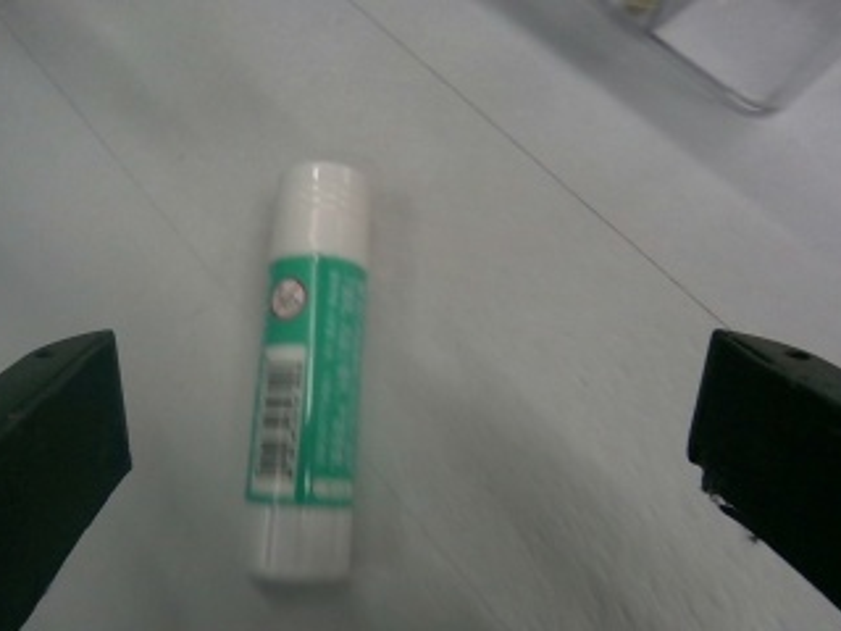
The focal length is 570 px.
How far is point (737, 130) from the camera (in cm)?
16.1
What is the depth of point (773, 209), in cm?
15.3
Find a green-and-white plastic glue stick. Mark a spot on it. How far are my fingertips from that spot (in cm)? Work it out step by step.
Where the fingertips would meet: at (398, 348), depth: about 11.2 cm
Green-and-white plastic glue stick: at (308, 382), depth: about 12.8 cm
Forward = object depth - fingertip depth = 12.8 - 11.2 = 1.6 cm
Right of the fingertips: about -1.9 cm
Down from the fingertips: about 0.9 cm
Straight-line distance = sqrt(forward^2 + right^2 + down^2) = sqrt(1.6^2 + (-1.9)^2 + 0.9^2) = 2.6 cm
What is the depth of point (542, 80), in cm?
17.2
